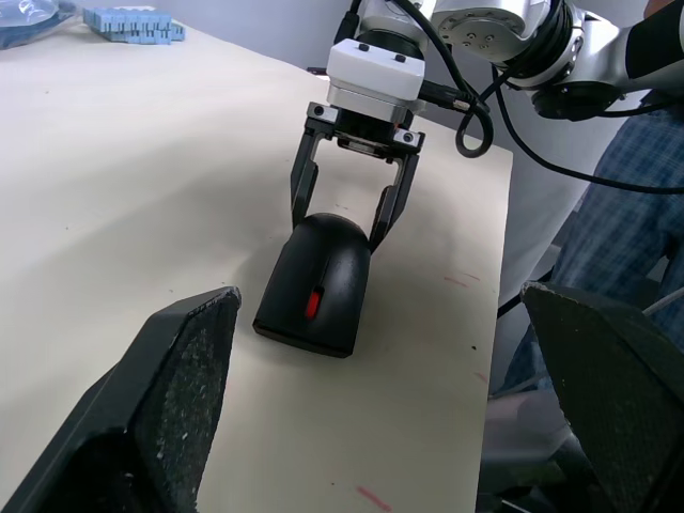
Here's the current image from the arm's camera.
Seen from the camera, the point at (x=127, y=232) lies at a depth of 26.4 cm.
From the lens, the point at (x=464, y=282) is about 31.7 cm away.
Looking at the point at (x=381, y=137) and the point at (x=613, y=430), the camera sits closer to the point at (x=613, y=430).
The image puts the point at (x=637, y=339) at a depth of 6.8 cm.
The point at (x=464, y=282) lies at a distance from the point at (x=613, y=430) of about 25.2 cm.
From the look of it, the point at (x=350, y=452) is 18.3 cm from the camera.
Measured in 3D, the distance from the point at (x=350, y=452) to the point at (x=196, y=198) is 21.3 cm.
The point at (x=381, y=137) and the point at (x=127, y=232) are 17.0 cm apart.
